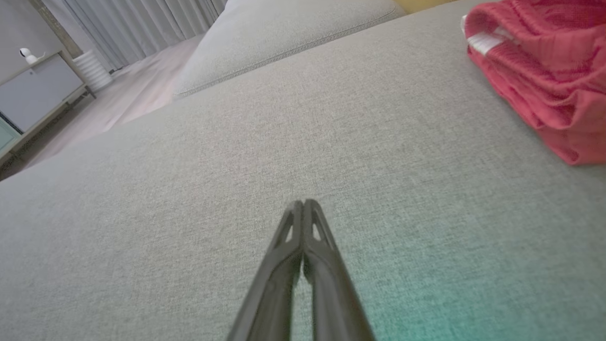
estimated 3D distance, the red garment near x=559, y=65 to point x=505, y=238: 88 millimetres
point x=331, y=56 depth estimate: 306 millimetres
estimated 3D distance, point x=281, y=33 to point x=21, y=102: 2423 millimetres
